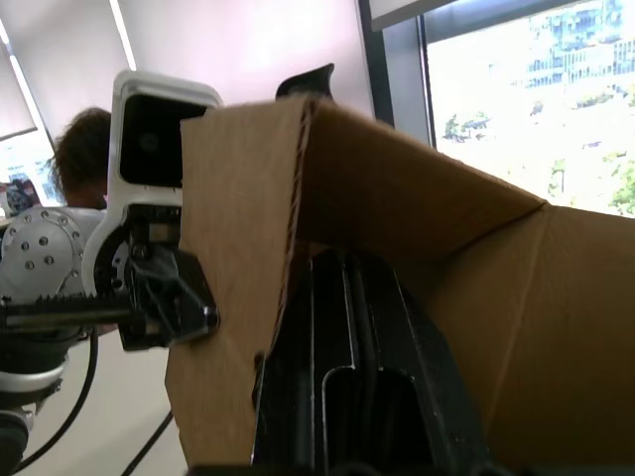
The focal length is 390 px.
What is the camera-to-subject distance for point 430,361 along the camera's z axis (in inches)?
2.42

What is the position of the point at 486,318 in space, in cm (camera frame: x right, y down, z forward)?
(4.1, 2.0, 9.3)

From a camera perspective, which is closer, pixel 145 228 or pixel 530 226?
pixel 530 226

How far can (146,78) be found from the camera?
158 millimetres

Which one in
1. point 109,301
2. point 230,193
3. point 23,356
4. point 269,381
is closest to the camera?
point 269,381

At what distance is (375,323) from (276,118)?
0.04 meters

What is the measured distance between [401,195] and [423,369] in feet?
0.11

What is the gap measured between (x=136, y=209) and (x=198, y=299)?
8.8 centimetres

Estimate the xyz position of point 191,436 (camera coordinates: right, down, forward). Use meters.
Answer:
(-0.036, 0.058, 0.112)

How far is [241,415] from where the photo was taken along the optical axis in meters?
0.08

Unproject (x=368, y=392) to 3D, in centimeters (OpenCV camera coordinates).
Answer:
(0.8, 2.5, 6.1)

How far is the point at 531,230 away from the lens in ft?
0.28

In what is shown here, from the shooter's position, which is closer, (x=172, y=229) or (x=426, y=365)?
(x=426, y=365)

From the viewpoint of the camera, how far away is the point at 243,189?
7.6cm

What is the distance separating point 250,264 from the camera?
0.246 ft

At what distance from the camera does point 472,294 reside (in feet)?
0.32

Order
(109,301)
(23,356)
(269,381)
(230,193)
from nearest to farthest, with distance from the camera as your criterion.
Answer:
(269,381) → (230,193) → (109,301) → (23,356)

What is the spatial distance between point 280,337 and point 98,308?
0.11 m

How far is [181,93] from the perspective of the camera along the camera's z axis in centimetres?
16.2

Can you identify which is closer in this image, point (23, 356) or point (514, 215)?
point (514, 215)

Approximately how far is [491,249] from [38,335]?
25.8cm

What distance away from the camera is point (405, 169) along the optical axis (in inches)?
2.77

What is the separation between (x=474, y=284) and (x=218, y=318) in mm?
63
